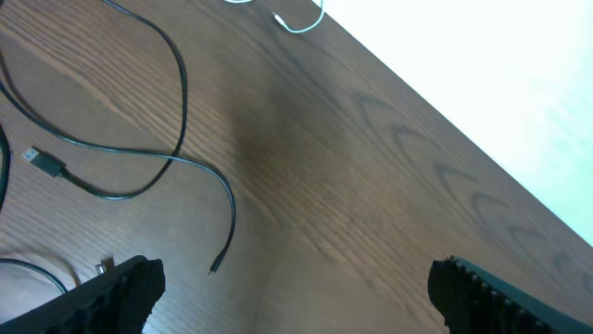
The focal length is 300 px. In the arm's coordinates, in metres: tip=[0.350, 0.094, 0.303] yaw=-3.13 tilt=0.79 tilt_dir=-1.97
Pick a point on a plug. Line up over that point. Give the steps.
Plug: pixel (42, 161)
Spot straight below the gripper: (204, 251)
Offset right in the picture ≈ -0.183 m
Offset up in the picture ≈ 0.095 m
Picture right, in the arm's axes = (cos(yaw), sin(yaw)) = (cos(-3.13), sin(-3.13)) = (-1.000, -0.012)
Picture up, in the arm's axes = (-sin(yaw), cos(yaw)) = (0.012, -1.000)
Move = offset right · picture right + offset up · picture up = -0.183 · (-1.000, -0.012) + 0.095 · (0.012, -1.000) = (0.184, -0.093) m
Target = tip + move = (0.350, 0.094) + (0.184, -0.093) = (0.534, 0.001) m
Length of the move = √(0.184² + (-0.093)²) = 0.206 m
Already lined up (within 0.02 m)? 0.206 ≥ 0.02, so no
